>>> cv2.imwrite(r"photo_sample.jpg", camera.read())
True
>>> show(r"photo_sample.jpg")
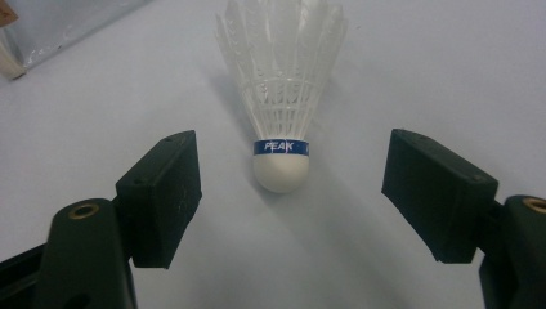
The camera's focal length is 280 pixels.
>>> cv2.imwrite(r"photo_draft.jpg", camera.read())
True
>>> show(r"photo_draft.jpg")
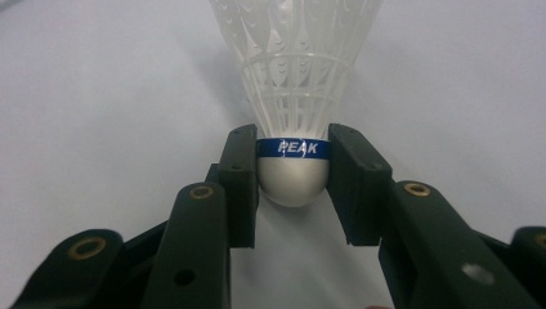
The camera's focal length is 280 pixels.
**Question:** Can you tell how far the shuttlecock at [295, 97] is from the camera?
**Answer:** 9.4 cm or so.

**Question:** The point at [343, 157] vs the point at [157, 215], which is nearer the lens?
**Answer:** The point at [343, 157] is the nearer one.

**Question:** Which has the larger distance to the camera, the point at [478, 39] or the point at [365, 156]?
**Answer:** The farther one is the point at [478, 39].

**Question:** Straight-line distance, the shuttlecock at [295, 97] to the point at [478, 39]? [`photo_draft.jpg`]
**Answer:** About 11.2 cm apart.

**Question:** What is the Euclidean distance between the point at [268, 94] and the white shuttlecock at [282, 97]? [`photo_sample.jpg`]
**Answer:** Around 0.5 cm, point to point.

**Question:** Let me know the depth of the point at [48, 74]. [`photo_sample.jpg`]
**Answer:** Looks like 17.6 cm.

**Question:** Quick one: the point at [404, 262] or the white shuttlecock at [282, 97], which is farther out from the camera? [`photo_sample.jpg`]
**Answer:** The point at [404, 262] is further.

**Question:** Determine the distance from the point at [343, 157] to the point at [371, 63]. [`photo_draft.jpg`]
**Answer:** Best guess: 6.8 cm.

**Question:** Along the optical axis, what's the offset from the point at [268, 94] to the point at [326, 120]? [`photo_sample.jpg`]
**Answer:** The point at [326, 120] is 5.0 cm farther back.

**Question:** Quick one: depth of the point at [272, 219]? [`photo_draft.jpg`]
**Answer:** Somewhere near 11.1 cm.

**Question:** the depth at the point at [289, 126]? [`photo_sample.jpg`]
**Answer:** Around 10.6 cm.

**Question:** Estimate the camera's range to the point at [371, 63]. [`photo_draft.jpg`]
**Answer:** About 13.4 cm from the camera.

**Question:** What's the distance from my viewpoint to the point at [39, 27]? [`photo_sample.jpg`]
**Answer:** About 19.1 cm from the camera.

